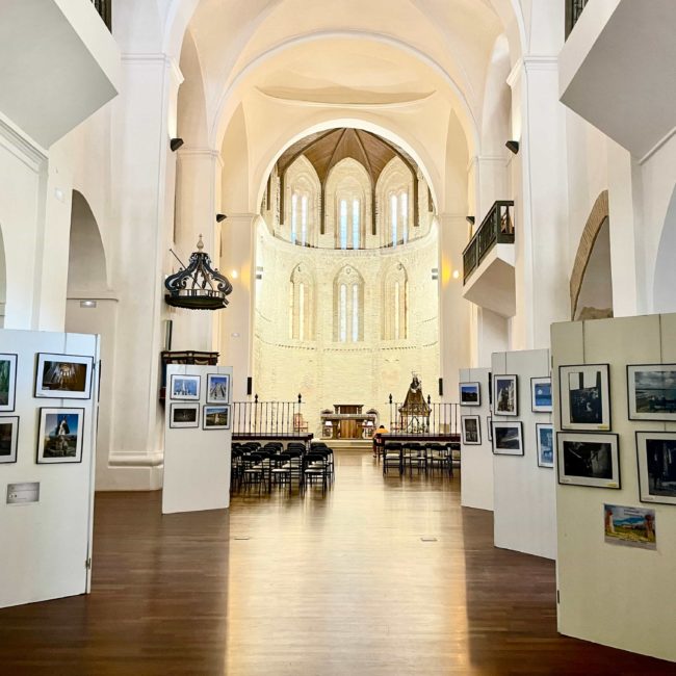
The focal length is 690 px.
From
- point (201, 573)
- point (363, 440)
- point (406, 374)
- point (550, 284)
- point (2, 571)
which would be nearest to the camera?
point (2, 571)

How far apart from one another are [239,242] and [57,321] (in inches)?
533

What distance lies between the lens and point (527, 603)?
5000 mm

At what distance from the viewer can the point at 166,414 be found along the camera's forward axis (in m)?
9.10

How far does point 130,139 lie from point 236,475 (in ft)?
20.8

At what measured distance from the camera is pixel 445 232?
20906 millimetres

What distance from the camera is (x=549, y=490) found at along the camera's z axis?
6.80 metres

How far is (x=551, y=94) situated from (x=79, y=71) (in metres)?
7.54

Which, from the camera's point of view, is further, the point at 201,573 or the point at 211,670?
the point at 201,573

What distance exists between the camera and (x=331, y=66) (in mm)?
20547

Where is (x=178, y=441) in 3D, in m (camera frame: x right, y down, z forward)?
(-2.12, 1.37, 9.16)

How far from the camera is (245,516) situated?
28.8 feet

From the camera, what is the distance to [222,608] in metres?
4.80

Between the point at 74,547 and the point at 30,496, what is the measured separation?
53cm

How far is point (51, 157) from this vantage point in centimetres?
750

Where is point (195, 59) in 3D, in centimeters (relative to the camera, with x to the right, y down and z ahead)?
(-315, -613, 1520)

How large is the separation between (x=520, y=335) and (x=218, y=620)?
7.85 m

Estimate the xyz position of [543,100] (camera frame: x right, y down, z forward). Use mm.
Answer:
(3299, -3816, 11070)

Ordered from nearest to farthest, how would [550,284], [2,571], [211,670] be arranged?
[211,670] < [2,571] < [550,284]

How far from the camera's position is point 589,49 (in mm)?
5531

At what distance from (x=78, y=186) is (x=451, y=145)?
45.1 ft

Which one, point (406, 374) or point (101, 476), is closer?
point (101, 476)

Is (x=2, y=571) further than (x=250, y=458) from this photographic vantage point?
No
